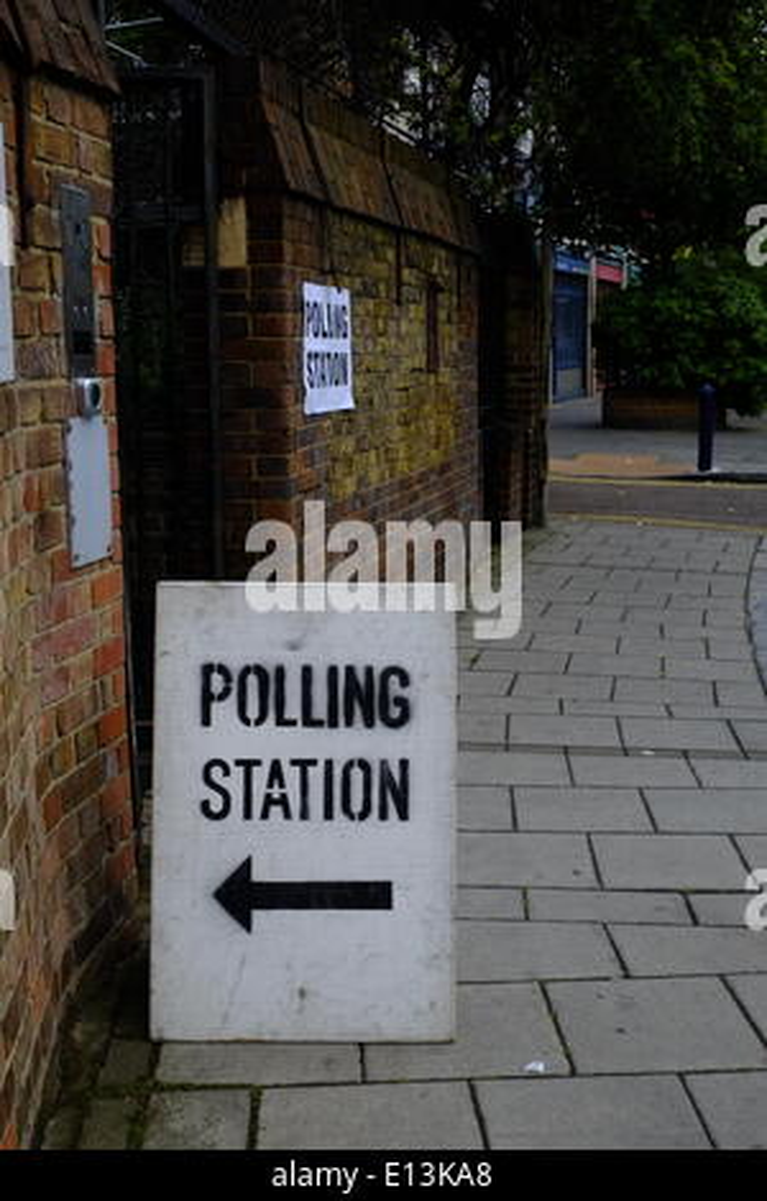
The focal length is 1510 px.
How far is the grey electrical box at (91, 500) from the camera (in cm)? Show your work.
Endpoints: (86, 417), (92, 564)
Physical size ≈ 36.9 cm
Size in pixels = √((92 − 86)² + (564 − 417)²) = 147 px
Distance from the camera = focal length × physical size ÷ size in pixels = 1510 × 36.9 ÷ 147 = 379.0 cm
